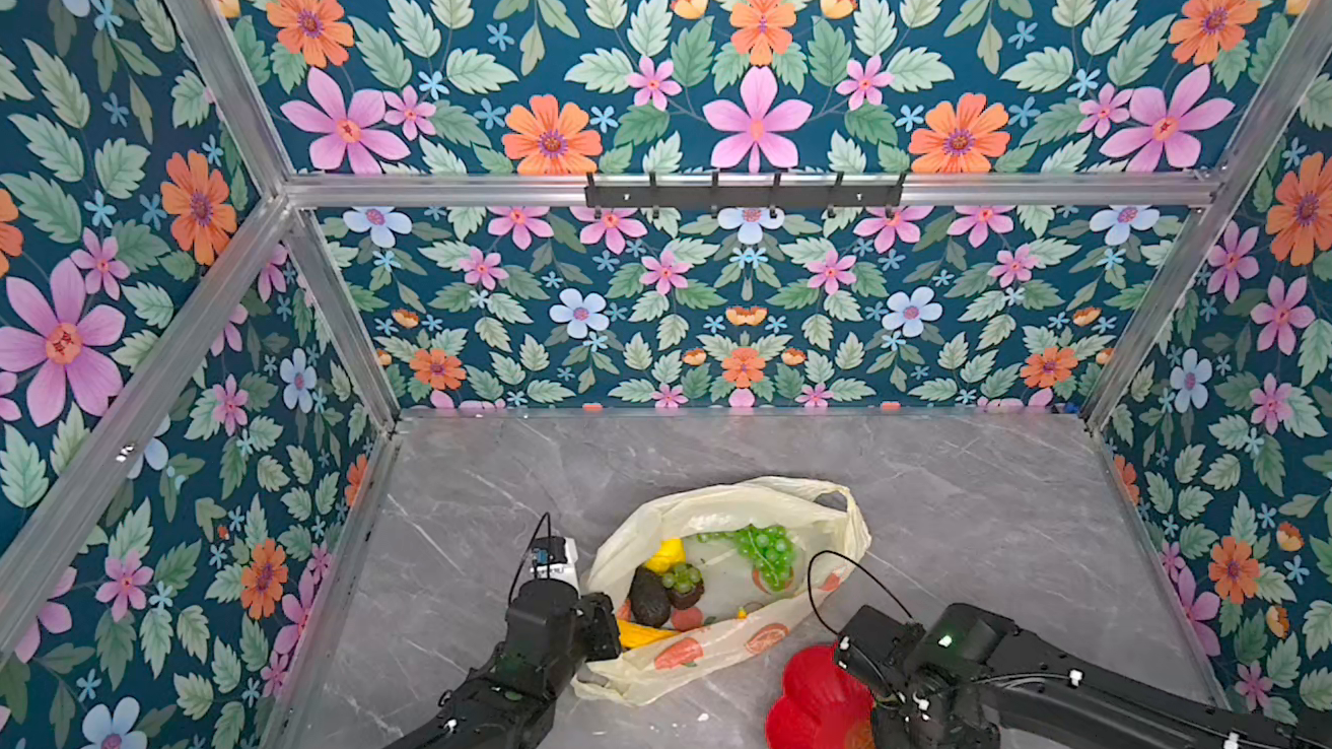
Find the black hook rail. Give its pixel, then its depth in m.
(716, 196), 0.939 m
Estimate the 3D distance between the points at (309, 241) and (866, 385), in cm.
84.5
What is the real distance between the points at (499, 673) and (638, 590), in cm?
29.2
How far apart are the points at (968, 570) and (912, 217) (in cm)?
49.1
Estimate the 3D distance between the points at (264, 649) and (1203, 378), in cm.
130.2
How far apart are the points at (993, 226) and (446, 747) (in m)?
0.93
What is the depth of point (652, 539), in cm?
93.3
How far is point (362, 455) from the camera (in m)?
1.22
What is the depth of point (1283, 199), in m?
0.88
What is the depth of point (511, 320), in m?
1.13
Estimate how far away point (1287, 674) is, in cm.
87.9
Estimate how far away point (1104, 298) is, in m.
1.10
